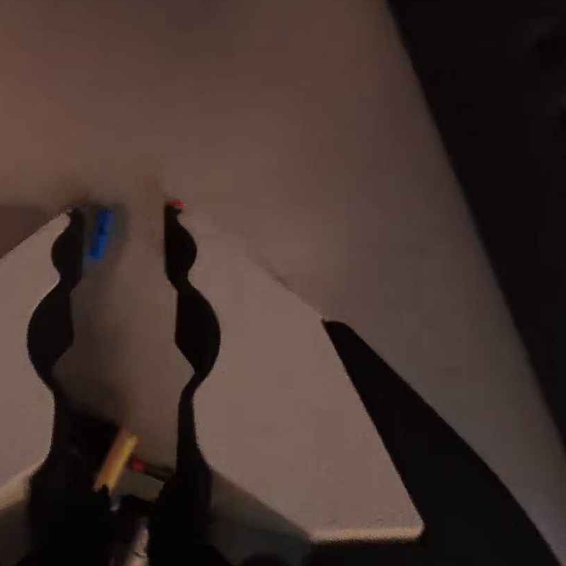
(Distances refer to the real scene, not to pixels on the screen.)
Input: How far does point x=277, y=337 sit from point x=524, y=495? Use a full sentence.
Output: As the crow flies, point x=524, y=495 to point x=277, y=337 is 6.9 inches.
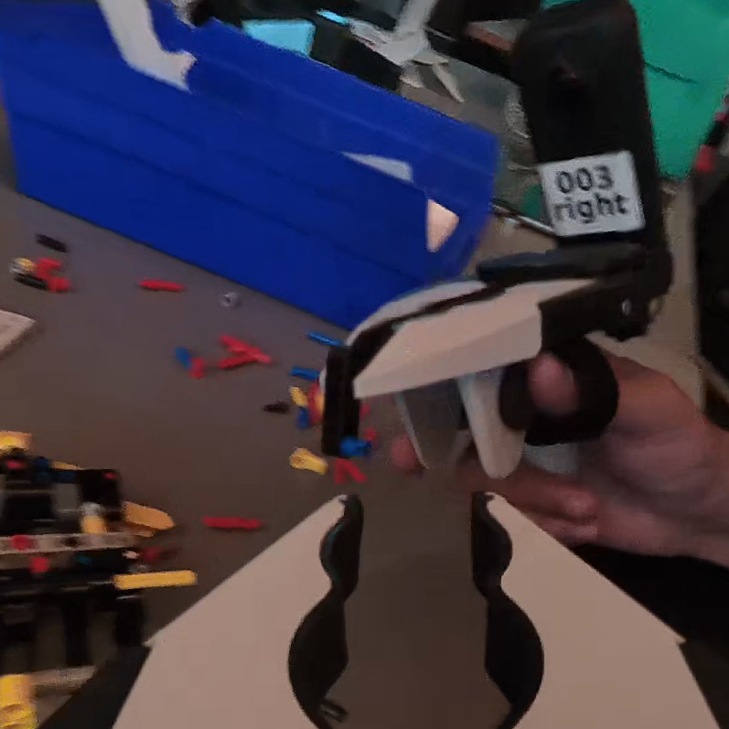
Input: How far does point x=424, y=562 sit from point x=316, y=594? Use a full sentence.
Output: As the crow flies, point x=316, y=594 to point x=424, y=562 is 9.4 inches.
